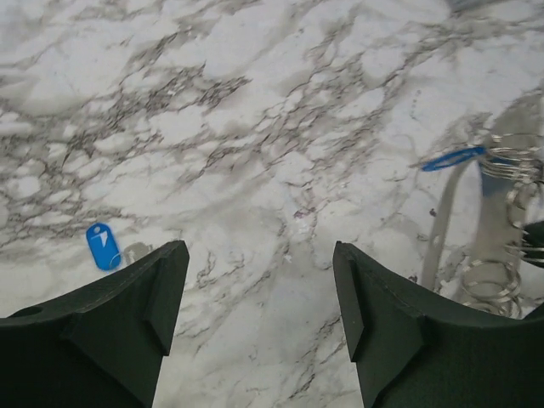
1. how far forward along the tool axis is the glossy blue key seen at (104, 250) relative to the finger tips
Report lengths in inches.
3.4 inches from the fingertips.
